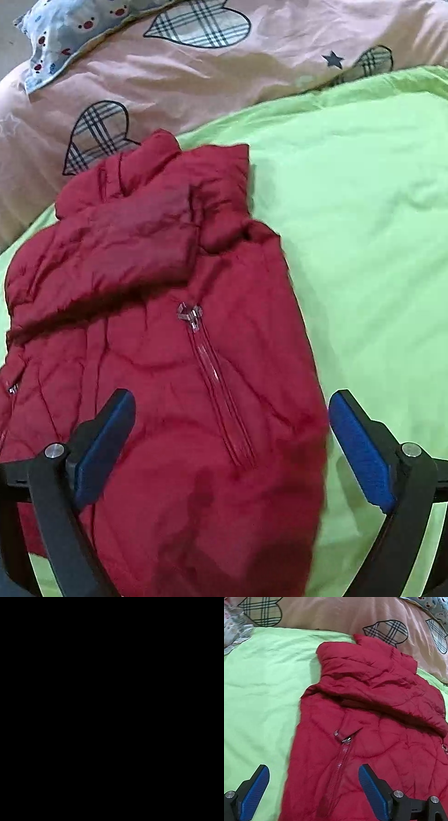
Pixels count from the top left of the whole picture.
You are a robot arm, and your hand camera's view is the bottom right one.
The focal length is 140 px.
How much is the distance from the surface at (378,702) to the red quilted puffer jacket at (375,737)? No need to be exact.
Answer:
79 mm
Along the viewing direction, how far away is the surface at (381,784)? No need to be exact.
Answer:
80 mm
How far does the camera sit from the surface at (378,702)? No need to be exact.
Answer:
292 mm
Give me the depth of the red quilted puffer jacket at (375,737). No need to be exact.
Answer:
253 mm
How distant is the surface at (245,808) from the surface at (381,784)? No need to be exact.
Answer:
85 mm
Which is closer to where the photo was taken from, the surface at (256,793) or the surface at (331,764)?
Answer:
The surface at (256,793)
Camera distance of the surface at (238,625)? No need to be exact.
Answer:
393 mm
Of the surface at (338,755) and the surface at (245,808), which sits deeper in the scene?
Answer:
The surface at (338,755)
